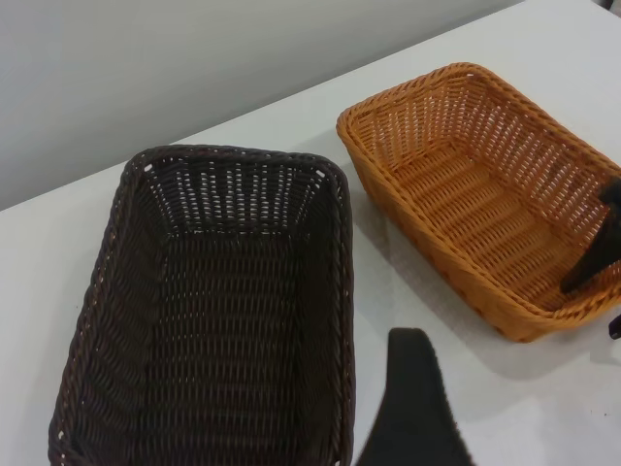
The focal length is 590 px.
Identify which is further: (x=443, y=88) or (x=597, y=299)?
(x=443, y=88)

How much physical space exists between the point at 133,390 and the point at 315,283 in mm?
175

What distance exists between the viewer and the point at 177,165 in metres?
0.553

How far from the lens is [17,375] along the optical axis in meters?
0.523

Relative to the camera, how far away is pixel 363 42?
87.9 cm

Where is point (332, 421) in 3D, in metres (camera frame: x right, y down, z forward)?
(0.010, 0.124, 0.405)

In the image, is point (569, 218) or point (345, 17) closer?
point (569, 218)

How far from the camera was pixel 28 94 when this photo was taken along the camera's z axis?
645mm

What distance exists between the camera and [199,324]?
1.784 feet

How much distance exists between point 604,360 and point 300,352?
0.279m

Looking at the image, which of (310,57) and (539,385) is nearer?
(539,385)

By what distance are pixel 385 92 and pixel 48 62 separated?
14.06 inches

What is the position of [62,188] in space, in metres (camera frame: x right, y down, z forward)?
(-0.281, -0.057, 0.663)

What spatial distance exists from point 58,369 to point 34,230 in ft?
0.558

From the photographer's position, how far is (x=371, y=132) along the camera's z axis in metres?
0.631

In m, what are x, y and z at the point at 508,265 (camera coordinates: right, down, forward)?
(0.193, 0.026, 0.600)

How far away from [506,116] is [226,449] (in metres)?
0.445

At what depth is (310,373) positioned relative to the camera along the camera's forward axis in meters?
0.484

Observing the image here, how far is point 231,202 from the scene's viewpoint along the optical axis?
1.943ft

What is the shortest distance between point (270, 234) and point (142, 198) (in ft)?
0.445

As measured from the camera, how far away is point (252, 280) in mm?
576
